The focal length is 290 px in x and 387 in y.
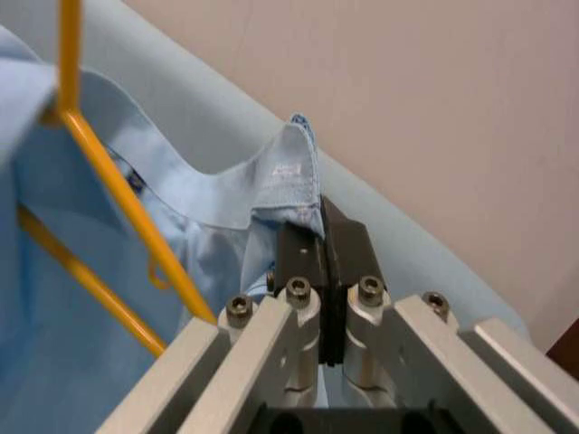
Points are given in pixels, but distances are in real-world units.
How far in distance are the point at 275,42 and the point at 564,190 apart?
546mm

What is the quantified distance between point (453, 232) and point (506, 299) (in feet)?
0.44

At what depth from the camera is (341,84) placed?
55.5 cm

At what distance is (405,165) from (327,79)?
0.630 feet

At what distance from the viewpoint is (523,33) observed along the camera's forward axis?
1.519ft

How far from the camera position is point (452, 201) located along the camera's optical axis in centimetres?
54.5

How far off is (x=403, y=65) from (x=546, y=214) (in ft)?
1.04

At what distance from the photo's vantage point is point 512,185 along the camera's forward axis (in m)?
0.51

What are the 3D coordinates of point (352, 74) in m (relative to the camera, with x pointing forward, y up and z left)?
(0.545, 0.202, -0.123)

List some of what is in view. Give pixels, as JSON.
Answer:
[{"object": "small white label", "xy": [288, 169]}]

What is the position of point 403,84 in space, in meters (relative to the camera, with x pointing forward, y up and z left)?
(0.527, 0.182, -0.211)

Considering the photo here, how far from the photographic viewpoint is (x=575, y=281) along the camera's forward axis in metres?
0.51

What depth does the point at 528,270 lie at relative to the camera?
1.731 feet

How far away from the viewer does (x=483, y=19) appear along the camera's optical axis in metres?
0.47

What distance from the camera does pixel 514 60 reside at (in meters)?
0.47
